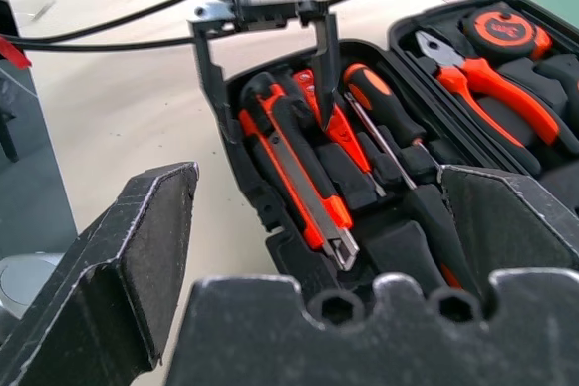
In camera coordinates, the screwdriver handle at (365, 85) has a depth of 29 cm.
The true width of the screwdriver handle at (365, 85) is 2 cm.
